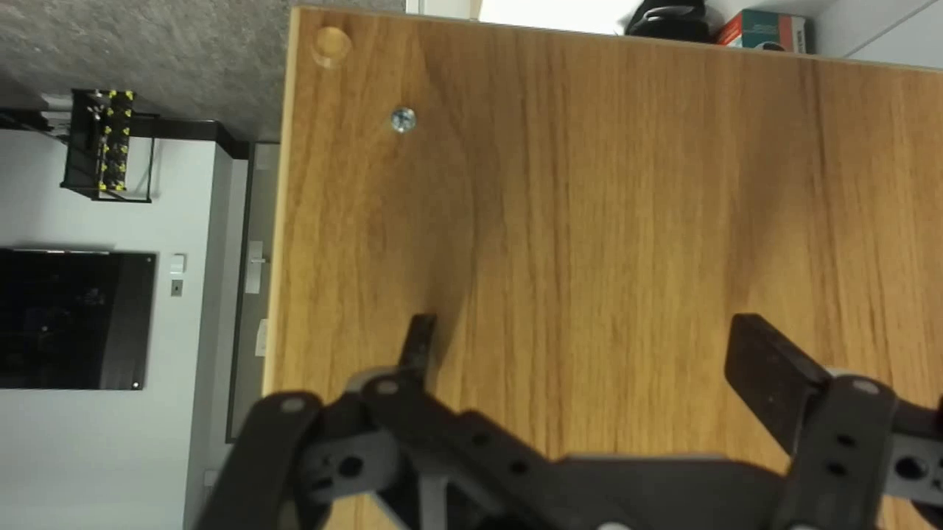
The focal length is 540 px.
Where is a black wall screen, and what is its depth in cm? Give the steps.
Pixel: (74, 317)
Endpoints: (77, 389), (78, 249)
Apparent size = sqrt((78 - 77)^2 + (389 - 249)^2) = 140 px
True size: about 80.6 cm
Distance = focal length * true size / apparent size = 540 * 80.6 / 140 = 310.9 cm
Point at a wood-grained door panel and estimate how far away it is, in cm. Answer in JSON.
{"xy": [627, 183], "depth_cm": 17.7}
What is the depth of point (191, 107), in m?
3.202
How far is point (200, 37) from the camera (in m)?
2.475
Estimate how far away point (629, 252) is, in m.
0.175
